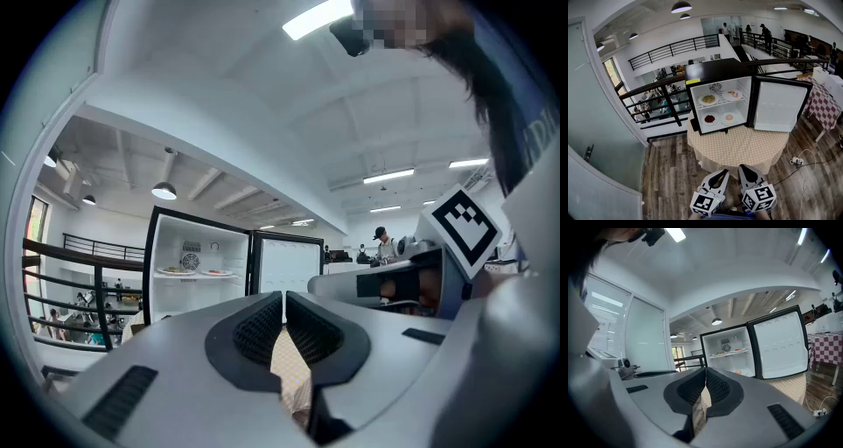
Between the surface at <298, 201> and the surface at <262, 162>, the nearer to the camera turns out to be the surface at <262, 162>.
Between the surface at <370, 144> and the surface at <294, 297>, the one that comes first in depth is the surface at <294, 297>.
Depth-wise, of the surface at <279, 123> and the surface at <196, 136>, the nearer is the surface at <196, 136>.
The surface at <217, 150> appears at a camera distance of 4 ft.
